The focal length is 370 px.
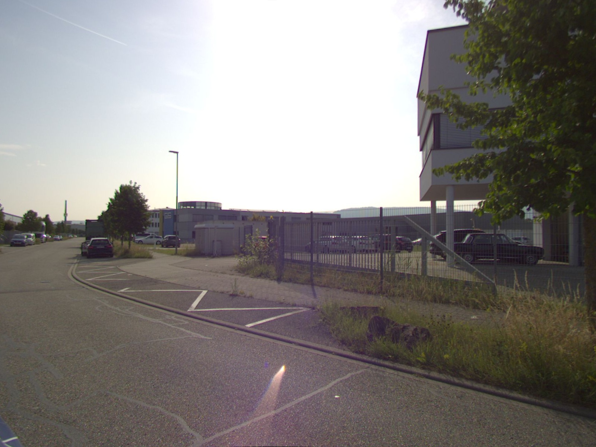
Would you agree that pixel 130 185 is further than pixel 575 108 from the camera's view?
Yes

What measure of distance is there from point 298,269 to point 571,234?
1294 cm

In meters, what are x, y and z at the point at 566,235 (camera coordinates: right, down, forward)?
(14.64, 0.65, 21.35)

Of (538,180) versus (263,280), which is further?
(263,280)

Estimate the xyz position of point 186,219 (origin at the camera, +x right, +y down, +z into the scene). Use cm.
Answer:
(-2231, -71, 7305)

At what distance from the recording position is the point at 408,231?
8.98 m

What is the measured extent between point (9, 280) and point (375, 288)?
42.0 ft

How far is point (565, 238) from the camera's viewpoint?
70.1 feet

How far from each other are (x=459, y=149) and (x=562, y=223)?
32.5 feet

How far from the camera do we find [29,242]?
176 ft

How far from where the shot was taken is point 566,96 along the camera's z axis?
3.77m

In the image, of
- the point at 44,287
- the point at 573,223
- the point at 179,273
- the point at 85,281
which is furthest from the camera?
the point at 573,223

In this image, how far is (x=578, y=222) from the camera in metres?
17.2

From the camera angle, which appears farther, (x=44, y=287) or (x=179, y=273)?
(x=179, y=273)

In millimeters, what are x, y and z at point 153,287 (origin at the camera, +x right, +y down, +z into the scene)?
(-4386, 1876, 11045)

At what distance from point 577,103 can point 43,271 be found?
2012cm

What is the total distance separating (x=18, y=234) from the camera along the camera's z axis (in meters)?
64.5

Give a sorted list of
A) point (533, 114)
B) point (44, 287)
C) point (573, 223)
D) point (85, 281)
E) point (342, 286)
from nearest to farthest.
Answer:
point (533, 114)
point (342, 286)
point (44, 287)
point (85, 281)
point (573, 223)

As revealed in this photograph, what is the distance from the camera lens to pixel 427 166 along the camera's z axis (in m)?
18.5

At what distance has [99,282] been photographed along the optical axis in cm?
1219

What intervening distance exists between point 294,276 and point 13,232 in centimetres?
7758

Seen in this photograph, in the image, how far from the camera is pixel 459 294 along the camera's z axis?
8.78 metres

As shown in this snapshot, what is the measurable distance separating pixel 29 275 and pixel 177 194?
14860 millimetres
